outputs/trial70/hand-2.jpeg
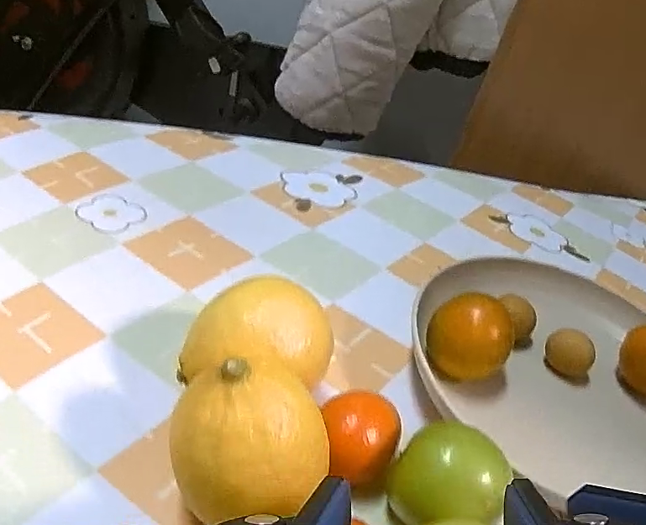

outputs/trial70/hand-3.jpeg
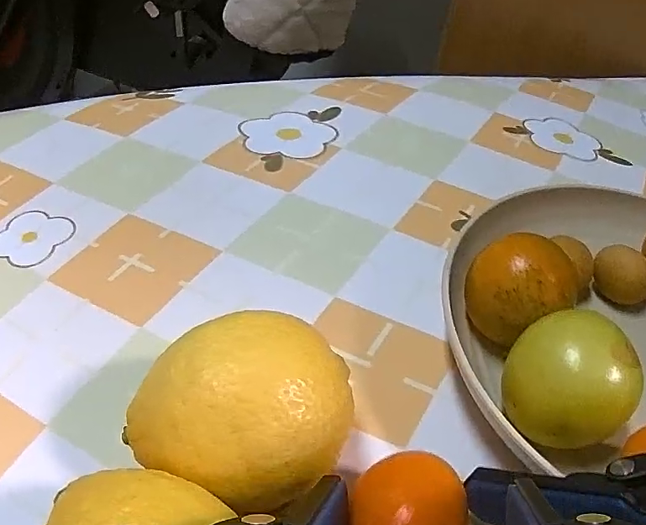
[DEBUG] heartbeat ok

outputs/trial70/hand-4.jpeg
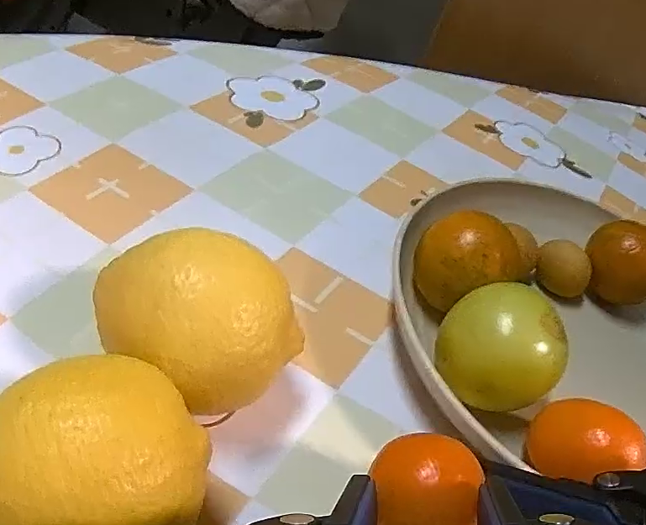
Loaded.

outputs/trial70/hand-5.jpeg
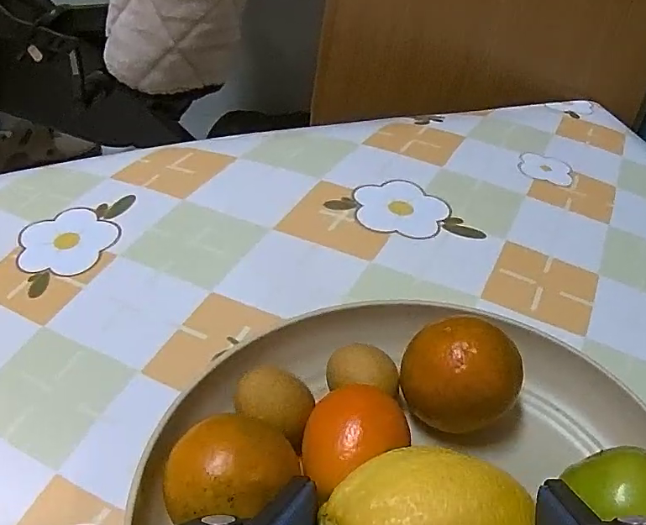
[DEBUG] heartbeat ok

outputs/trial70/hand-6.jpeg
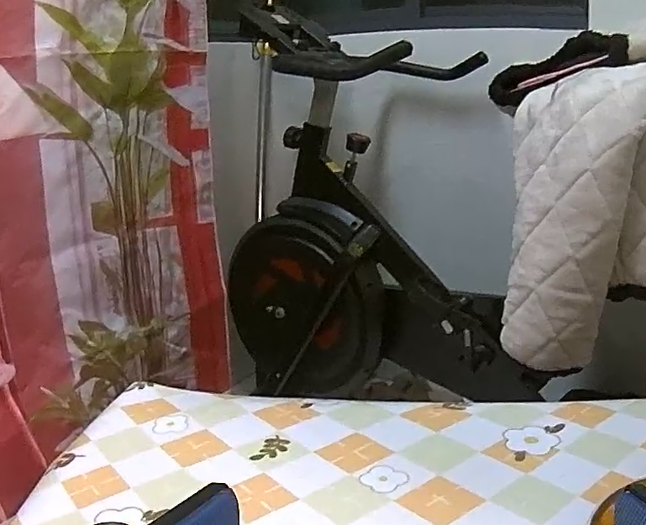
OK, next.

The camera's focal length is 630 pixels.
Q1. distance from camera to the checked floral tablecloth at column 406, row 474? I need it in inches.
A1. 21.3 in

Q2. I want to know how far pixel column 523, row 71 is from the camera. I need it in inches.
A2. 45.4 in

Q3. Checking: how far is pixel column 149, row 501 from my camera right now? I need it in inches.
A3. 20.5 in

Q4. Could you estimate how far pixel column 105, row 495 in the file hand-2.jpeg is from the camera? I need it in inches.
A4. 8.6 in

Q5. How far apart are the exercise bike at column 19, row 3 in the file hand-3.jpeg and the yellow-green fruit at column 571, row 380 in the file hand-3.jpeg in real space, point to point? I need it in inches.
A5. 44.9 in

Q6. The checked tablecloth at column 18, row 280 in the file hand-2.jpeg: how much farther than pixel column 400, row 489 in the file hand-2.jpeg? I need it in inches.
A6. 3.3 in

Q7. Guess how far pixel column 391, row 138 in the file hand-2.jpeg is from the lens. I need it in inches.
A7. 49.9 in

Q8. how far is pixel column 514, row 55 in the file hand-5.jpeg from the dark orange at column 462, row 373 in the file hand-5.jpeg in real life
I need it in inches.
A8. 16.5 in

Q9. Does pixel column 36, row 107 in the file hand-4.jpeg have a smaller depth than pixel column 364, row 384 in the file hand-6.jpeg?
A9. yep

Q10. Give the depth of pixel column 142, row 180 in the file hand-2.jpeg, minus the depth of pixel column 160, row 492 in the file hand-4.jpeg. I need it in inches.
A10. 11.1 in

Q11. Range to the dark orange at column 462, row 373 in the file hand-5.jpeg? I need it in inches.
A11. 8.2 in

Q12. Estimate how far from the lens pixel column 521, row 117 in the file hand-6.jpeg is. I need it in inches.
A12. 42.3 in

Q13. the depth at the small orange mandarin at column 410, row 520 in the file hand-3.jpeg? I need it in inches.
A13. 6.1 in

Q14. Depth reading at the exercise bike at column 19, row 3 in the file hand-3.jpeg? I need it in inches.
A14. 38.5 in

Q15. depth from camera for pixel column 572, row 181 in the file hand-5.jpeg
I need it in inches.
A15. 15.8 in

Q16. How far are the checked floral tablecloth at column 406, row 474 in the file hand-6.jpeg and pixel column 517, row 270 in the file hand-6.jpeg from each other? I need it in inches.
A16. 22.4 in

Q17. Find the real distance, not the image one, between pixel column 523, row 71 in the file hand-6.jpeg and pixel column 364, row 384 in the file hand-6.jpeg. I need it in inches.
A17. 32.5 in

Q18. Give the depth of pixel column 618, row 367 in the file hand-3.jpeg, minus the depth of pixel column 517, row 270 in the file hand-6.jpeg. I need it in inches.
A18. -33.0 in

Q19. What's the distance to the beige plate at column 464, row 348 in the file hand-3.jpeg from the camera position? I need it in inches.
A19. 8.8 in

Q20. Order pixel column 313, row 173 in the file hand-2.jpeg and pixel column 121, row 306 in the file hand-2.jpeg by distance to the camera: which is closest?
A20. pixel column 121, row 306 in the file hand-2.jpeg

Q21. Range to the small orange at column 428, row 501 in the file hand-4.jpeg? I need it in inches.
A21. 5.9 in

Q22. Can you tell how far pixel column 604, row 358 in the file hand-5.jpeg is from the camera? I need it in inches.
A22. 10.8 in

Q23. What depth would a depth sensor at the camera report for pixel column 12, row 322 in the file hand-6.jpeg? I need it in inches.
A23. 37.3 in

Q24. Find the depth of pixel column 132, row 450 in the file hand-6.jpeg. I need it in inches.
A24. 23.8 in

